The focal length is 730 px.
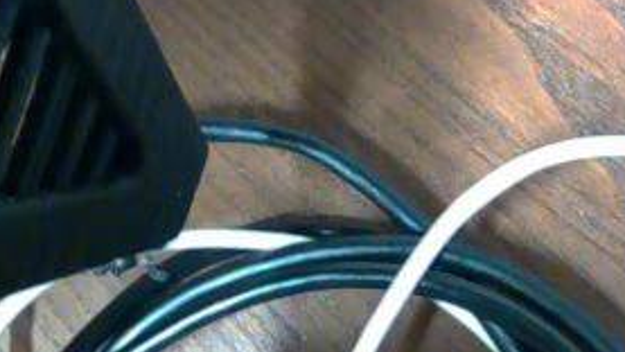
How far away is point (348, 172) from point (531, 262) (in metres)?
0.035

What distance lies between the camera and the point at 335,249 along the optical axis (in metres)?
0.120

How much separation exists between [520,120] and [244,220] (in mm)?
52

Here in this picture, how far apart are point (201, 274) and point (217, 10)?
0.180 feet

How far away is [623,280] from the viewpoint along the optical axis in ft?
0.421

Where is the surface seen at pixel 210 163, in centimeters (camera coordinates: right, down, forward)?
(-2.0, -0.2, 14.0)

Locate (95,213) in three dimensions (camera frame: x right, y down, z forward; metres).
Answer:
(-0.024, 0.004, 0.078)

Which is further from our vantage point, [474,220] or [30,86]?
[474,220]

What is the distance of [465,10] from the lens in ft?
0.468

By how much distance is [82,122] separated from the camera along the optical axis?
0.073 m

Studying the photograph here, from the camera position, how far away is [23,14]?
0.065 metres

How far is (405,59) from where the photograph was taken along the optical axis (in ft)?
0.464

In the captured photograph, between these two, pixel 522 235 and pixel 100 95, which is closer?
pixel 100 95

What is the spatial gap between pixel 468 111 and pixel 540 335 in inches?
1.69

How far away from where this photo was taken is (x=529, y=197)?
133 millimetres

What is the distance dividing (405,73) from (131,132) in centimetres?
7.3

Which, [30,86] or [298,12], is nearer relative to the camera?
[30,86]

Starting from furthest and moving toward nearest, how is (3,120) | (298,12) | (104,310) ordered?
(298,12)
(104,310)
(3,120)

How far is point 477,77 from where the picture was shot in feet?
0.457

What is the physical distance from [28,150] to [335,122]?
7.9 centimetres

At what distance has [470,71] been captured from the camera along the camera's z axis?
140 mm

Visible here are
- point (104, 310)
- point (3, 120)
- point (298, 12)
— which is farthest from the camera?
point (298, 12)

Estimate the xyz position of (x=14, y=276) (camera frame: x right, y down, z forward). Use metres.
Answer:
(-0.030, 0.010, 0.070)
